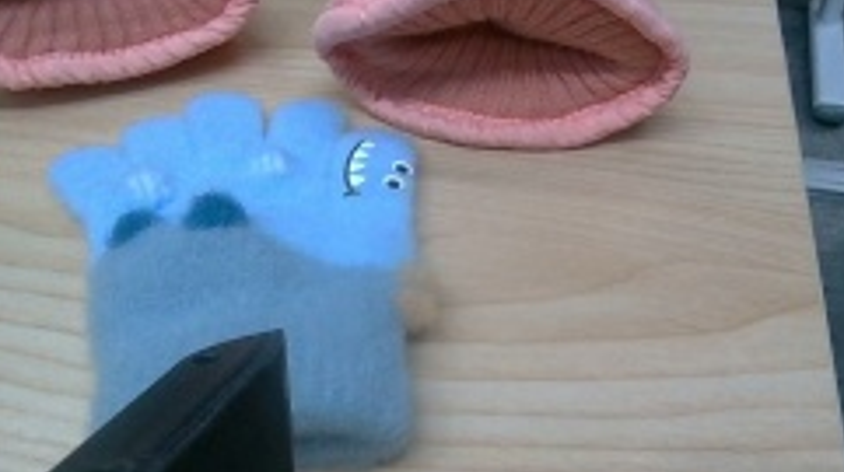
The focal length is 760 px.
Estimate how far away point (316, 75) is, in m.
0.24
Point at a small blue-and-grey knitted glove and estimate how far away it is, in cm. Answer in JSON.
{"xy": [246, 274], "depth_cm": 15.4}
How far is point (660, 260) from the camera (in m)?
0.18
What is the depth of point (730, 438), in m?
0.15
